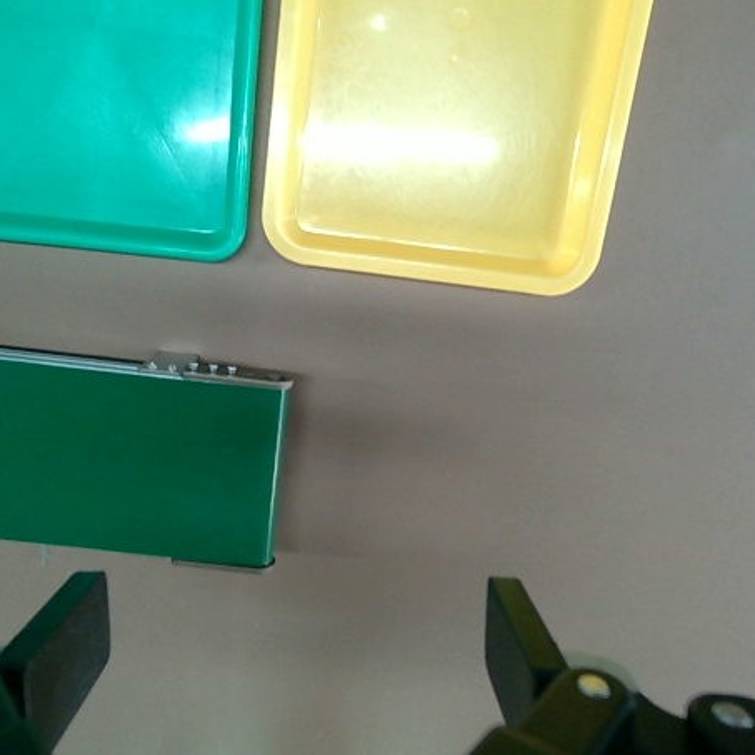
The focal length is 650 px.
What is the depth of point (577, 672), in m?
0.114
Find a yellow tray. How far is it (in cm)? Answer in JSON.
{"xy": [450, 109], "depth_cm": 50.2}
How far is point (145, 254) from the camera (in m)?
0.507
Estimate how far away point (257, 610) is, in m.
0.602
